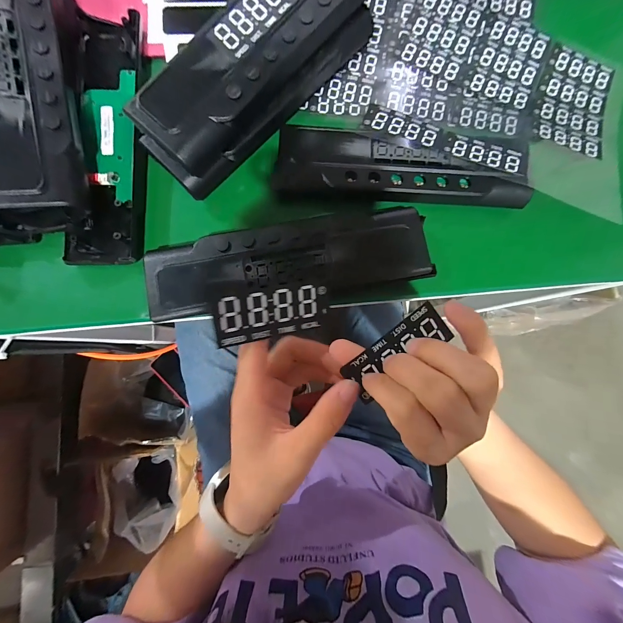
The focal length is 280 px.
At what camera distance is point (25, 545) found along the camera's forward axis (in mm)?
819

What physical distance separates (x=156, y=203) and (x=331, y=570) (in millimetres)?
367

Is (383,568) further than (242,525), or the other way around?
(383,568)

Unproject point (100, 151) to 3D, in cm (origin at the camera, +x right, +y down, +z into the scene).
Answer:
(-20.1, -15.2, 26.8)

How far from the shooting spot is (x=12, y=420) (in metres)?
0.768

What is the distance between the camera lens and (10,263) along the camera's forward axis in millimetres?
268

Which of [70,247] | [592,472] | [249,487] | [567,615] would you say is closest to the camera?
[249,487]

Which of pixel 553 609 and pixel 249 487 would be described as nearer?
pixel 249 487

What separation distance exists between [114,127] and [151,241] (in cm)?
11.3

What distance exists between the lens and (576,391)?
3.660ft

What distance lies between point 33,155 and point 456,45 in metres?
0.419

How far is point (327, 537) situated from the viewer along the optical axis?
0.248 m

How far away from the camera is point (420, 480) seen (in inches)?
15.01

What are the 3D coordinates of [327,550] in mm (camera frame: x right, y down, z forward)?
(13, 202, 237)

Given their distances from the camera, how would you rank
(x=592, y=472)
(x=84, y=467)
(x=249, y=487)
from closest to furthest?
(x=249, y=487)
(x=84, y=467)
(x=592, y=472)

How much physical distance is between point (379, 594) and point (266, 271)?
0.253m

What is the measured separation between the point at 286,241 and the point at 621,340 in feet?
5.147

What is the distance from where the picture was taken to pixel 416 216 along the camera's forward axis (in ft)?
0.827

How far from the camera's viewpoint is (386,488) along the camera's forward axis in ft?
1.138

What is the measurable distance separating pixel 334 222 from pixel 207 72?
0.490ft

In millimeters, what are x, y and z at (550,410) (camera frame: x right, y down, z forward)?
(985, 407, 1158)

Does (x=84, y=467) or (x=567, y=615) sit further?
(x=84, y=467)

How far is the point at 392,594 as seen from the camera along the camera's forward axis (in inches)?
7.76
